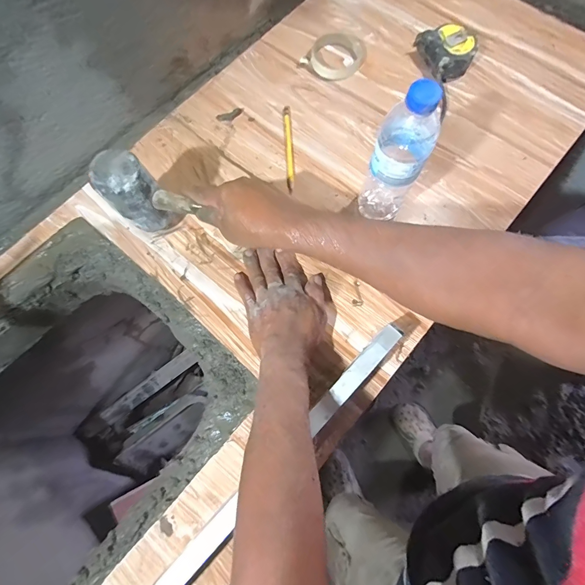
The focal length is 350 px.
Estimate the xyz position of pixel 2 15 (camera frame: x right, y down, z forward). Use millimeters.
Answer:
(-312, -297, 375)

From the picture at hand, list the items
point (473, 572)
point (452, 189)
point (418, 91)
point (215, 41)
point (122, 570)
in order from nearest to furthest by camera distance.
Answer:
1. point (473, 572)
2. point (418, 91)
3. point (122, 570)
4. point (452, 189)
5. point (215, 41)

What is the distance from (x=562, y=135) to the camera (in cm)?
57.7

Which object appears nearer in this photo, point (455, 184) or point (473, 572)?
point (473, 572)

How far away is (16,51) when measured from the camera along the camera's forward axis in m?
0.402

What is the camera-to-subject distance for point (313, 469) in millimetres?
315

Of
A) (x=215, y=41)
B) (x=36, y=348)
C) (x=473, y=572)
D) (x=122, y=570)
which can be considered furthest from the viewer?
(x=36, y=348)

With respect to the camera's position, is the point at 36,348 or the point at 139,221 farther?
the point at 36,348

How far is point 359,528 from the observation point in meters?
0.719

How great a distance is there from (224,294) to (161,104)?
0.371 meters

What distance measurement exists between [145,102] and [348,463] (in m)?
1.255

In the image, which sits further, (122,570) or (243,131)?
(243,131)

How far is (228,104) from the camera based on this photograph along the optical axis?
60.9 centimetres

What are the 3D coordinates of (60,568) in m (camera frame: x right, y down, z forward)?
(-0.567, 0.674, 0.854)

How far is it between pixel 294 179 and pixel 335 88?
0.206 metres

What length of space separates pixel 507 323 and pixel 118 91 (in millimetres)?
596

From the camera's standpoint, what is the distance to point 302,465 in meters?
0.309

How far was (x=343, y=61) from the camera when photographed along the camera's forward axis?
2.088 ft

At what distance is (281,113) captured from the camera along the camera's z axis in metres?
0.597

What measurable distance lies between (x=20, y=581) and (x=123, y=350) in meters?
0.579

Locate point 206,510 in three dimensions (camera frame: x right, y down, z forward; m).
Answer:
(-0.104, 0.264, 0.423)

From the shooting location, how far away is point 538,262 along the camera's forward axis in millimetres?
263

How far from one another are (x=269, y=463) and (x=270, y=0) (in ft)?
2.538
